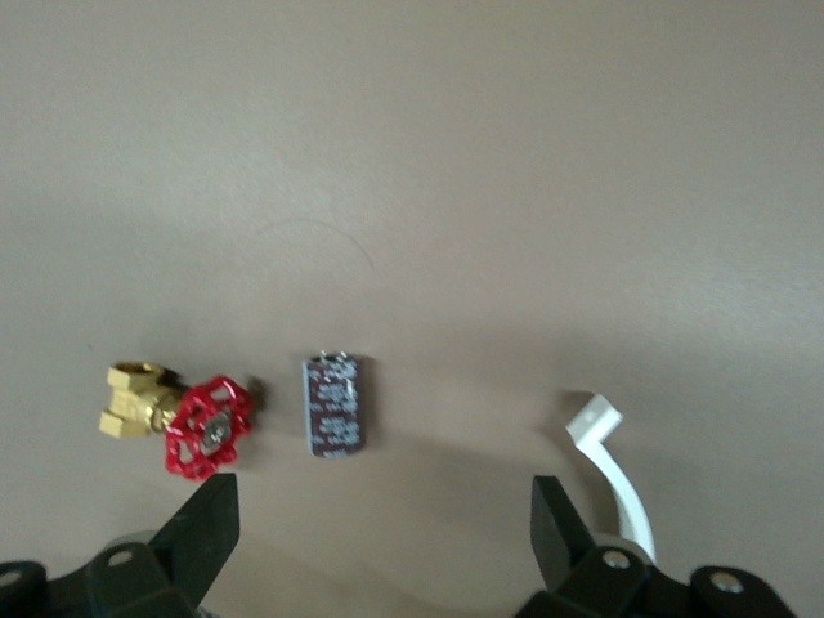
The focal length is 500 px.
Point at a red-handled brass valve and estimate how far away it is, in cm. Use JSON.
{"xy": [206, 428], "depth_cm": 23.1}
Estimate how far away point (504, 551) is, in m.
0.266
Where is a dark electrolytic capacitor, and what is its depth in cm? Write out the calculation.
Location: (335, 406)
Edge pixels: (304, 407), (360, 403)
Apparent size = √((360 − 304)² + (407 − 403)²) = 56 px
Real size ≈ 2.7 cm
Depth = focal length × real size ÷ apparent size = 500 × 2.7 ÷ 56 = 24.1 cm
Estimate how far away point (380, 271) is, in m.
0.259
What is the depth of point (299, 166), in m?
0.258
